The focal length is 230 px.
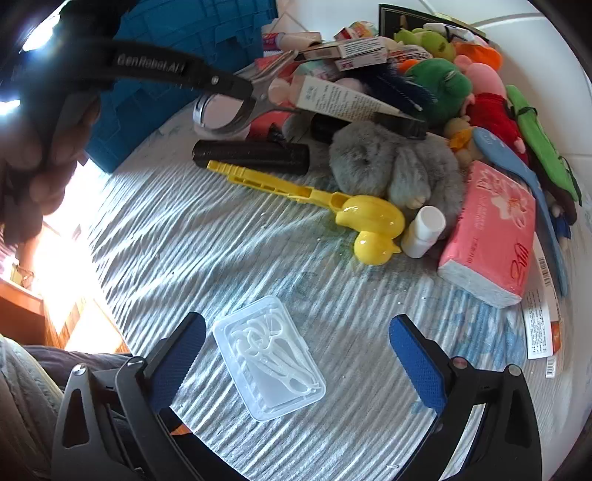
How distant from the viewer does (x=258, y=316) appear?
0.616ft

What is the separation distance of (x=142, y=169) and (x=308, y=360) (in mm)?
384

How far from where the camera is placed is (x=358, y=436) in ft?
0.441

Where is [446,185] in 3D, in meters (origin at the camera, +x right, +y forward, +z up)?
(0.129, 0.159, 0.056)

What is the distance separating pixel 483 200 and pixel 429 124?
16.6 centimetres

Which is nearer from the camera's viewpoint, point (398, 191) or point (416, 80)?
point (398, 191)

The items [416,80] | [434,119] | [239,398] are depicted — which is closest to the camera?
[239,398]

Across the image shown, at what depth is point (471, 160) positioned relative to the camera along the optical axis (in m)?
0.177

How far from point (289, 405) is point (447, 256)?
0.575 feet

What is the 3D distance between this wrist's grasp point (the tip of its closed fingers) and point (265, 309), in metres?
0.067

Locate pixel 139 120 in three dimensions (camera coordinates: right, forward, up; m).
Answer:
(-0.293, 0.299, 0.245)

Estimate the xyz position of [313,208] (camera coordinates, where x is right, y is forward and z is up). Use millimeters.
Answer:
(18, 228, 42)

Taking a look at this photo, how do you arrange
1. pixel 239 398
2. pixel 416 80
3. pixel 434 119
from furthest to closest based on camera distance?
1. pixel 434 119
2. pixel 416 80
3. pixel 239 398

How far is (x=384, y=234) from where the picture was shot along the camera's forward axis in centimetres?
17.4

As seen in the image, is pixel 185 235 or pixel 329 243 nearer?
pixel 329 243

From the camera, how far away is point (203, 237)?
232 mm

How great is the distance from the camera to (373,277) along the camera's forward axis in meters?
0.191

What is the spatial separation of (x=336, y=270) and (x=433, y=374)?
0.138 m

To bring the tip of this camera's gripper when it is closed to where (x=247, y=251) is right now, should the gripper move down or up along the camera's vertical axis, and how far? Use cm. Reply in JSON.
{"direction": "up", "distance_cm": 3.6}

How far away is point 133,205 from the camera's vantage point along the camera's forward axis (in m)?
0.274

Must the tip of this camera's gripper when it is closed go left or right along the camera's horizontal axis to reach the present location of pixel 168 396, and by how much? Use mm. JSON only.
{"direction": "left", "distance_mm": 52}

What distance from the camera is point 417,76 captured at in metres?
0.195

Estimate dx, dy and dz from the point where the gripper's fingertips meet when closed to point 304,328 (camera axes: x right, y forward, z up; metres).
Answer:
(0.006, 0.052, -0.028)

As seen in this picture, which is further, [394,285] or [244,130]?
[244,130]

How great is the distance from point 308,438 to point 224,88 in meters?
0.272

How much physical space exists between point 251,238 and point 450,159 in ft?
0.681

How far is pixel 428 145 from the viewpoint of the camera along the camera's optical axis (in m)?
0.164
